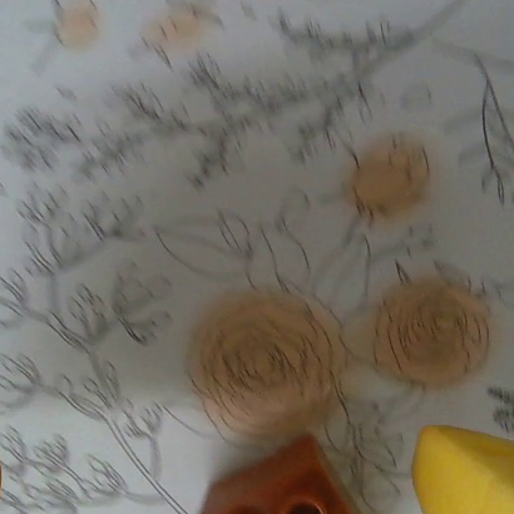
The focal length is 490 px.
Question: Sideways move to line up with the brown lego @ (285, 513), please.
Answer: 1.6 centimetres right

